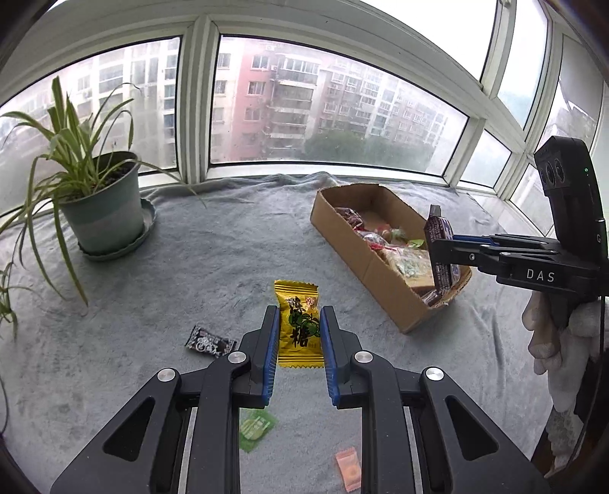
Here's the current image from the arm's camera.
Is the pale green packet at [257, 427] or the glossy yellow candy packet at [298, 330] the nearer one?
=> glossy yellow candy packet
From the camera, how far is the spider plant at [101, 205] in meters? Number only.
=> 0.208
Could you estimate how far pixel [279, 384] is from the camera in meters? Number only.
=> 0.213
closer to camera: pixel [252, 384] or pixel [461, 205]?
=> pixel [252, 384]
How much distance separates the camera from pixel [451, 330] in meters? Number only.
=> 0.298
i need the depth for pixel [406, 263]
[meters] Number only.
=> 0.316
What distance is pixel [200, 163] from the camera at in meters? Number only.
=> 0.409
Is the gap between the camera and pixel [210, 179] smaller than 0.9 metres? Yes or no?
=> Yes
